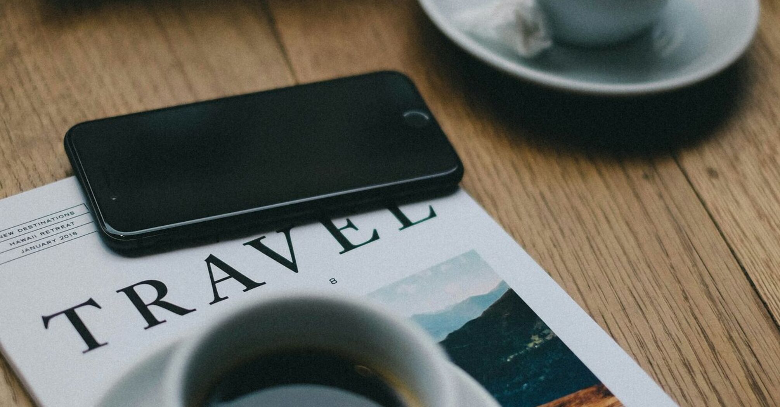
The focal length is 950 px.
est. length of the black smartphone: 136 mm.
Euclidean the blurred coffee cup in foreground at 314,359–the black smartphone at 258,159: 103 mm.
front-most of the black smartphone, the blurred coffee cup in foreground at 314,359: The blurred coffee cup in foreground.
